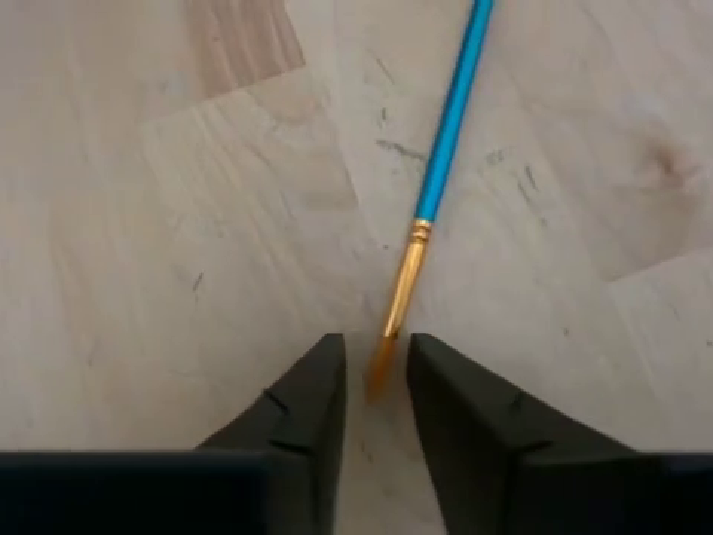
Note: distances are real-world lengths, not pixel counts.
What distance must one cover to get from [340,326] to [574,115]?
5.9 cm

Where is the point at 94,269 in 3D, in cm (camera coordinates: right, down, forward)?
(-4.5, 0.0, 8.0)

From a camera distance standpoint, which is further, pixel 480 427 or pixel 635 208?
pixel 635 208

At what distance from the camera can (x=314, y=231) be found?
83 millimetres

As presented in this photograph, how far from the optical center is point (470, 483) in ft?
0.236

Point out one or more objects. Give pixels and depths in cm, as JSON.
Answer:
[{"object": "blue brush", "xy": [441, 134], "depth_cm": 8.5}]

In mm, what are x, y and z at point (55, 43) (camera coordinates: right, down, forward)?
(-56, -42, 87)

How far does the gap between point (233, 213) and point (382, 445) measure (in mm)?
46

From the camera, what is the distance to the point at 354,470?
7.9 cm

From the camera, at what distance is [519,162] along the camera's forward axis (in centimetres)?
8.6

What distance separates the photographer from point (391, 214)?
0.083 m

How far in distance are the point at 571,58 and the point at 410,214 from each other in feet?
0.146

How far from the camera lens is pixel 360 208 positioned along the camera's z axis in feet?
0.274

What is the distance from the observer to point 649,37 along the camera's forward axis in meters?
0.094

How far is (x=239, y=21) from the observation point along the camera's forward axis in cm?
8.9

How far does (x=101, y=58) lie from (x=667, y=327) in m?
0.113
